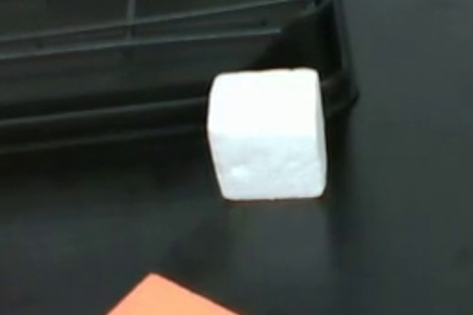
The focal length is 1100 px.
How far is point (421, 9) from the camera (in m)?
0.458
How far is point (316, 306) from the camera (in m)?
0.339
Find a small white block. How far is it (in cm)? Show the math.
Location: (267, 125)
Edges: (263, 71), (269, 197)
Apparent size = sqrt((269 - 263)^2 + (197 - 71)^2) = 126 px
Physical size ≈ 4.4 cm
Depth = focal length * physical size / apparent size = 1100 * 4.4 / 126 = 38.4 cm
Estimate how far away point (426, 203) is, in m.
0.371
